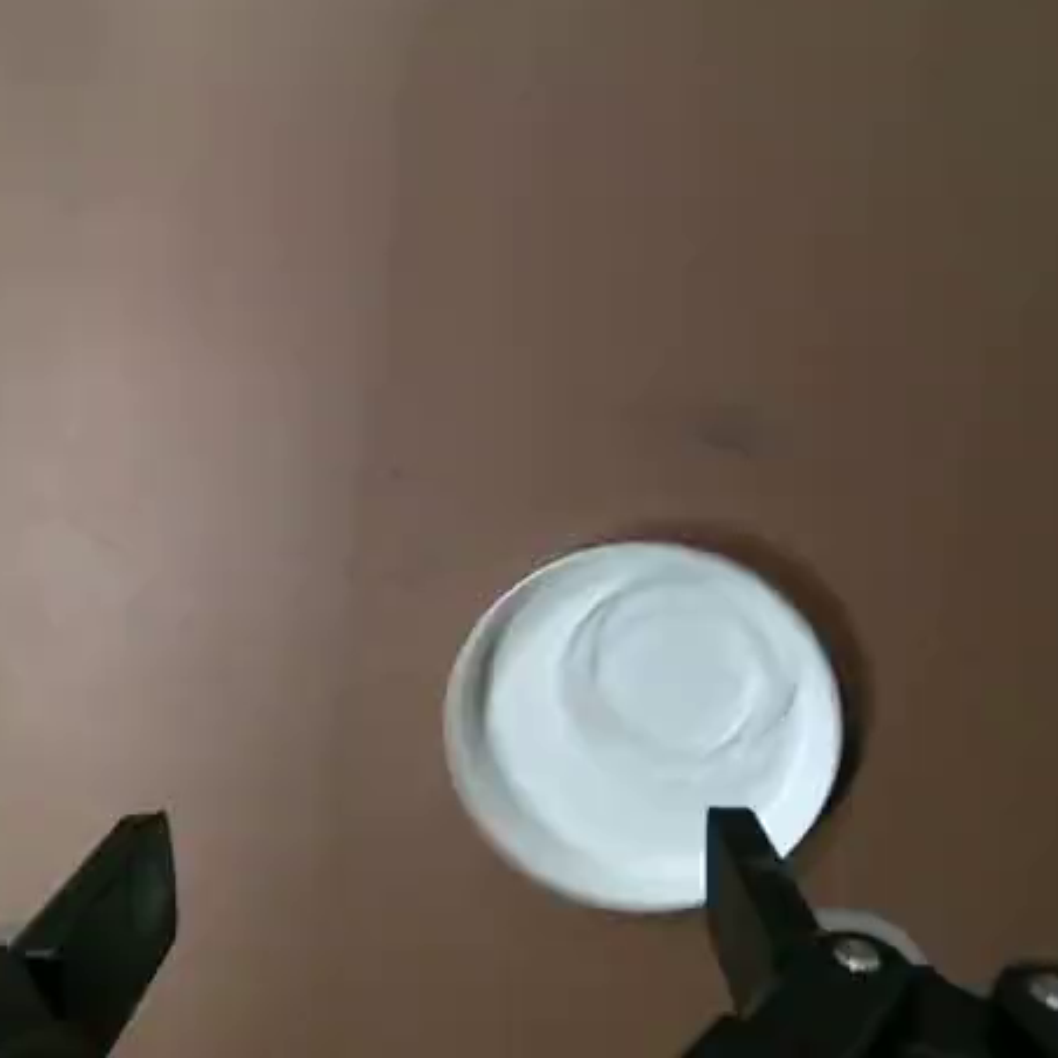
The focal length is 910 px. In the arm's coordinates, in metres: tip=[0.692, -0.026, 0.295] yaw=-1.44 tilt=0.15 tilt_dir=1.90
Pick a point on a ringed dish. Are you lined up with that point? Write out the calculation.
Ringed dish: pixel (647, 719)
Where the gripper would land: (570, 525)
Gap right in the picture ≈ 0.039 m
Gap up in the picture ≈ -0.097 m
Picture right, in the arm's axes = (cos(yaw), sin(yaw)) = (cos(-1.44), sin(-1.44)) = (0.130, -0.991)
Picture up, in the arm's axes = (-sin(yaw), cos(yaw)) = (0.991, 0.130)
Move = gap right × picture right + gap up × picture up = 0.039 × (0.130, -0.991) + (-0.097) × (0.991, 0.130) = (-0.091, -0.051) m
Target = tip + move = (0.692, -0.026) + (-0.091, -0.051) = (0.601, -0.077) m
Distance to move = √((-0.091)² + (-0.051)²) = 0.104 m
Lined up (within 0.02 m)? 0.104 ≥ 0.02, so no
